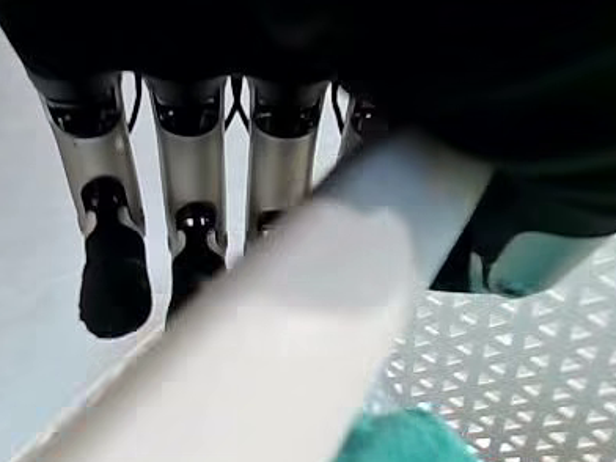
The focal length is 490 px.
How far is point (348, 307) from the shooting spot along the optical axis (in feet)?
0.24

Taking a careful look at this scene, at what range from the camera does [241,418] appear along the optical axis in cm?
6.0

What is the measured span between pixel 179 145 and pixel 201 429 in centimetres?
8.8

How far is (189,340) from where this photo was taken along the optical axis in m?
0.06

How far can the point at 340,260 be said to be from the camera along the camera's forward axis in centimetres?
7.5

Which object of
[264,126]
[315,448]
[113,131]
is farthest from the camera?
[264,126]

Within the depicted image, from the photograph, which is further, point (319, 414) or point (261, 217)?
point (261, 217)

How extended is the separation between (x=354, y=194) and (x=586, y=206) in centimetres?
2.9

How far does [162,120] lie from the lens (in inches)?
5.04

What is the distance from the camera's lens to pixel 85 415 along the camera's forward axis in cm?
5.7

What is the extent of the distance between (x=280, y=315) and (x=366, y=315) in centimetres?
1.5

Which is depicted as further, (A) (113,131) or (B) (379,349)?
(A) (113,131)

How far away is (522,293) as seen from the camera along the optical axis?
0.320 feet

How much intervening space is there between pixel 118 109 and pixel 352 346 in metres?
0.07

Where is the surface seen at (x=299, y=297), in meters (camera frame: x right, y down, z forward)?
(-0.001, 0.010, 0.070)

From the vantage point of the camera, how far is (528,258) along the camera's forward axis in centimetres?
8.6

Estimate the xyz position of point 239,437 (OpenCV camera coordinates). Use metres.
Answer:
(-0.009, 0.026, 0.059)

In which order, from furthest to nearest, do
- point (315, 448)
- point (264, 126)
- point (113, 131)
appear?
point (264, 126) → point (113, 131) → point (315, 448)

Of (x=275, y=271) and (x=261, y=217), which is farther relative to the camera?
(x=261, y=217)

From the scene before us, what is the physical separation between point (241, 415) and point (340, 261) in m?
0.03

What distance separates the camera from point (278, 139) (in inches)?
5.78

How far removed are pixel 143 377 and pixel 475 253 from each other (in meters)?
0.06

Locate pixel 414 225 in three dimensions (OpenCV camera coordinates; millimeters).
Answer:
(16, -1, 76)
